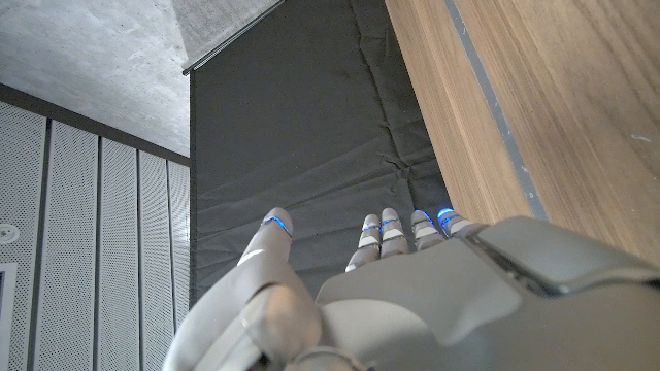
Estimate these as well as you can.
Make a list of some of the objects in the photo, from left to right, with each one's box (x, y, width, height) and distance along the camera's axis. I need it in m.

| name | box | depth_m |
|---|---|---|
| black fabric curtain | [191, 0, 259, 301] | 0.742 |
| wooden panel | [387, 0, 144, 223] | 0.301 |

